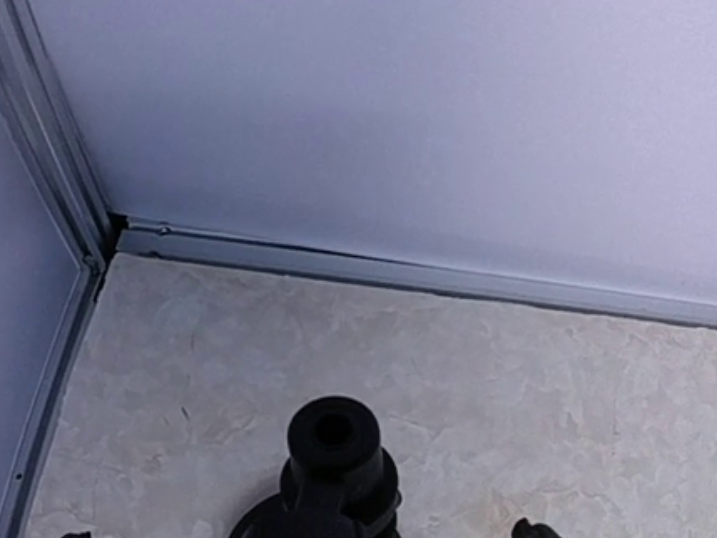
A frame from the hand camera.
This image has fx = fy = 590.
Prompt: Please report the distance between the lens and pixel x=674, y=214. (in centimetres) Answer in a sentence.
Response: The camera is 38.7 cm from pixel x=674, y=214.

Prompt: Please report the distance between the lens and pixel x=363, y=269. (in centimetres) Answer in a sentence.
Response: The camera is 45.8 cm from pixel x=363, y=269.

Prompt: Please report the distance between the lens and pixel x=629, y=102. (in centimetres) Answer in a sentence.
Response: The camera is 31.5 cm from pixel x=629, y=102.

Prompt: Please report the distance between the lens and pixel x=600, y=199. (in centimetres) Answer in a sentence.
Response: The camera is 38.6 cm from pixel x=600, y=199.

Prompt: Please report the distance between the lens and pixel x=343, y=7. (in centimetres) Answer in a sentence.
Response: The camera is 28.9 cm from pixel x=343, y=7.

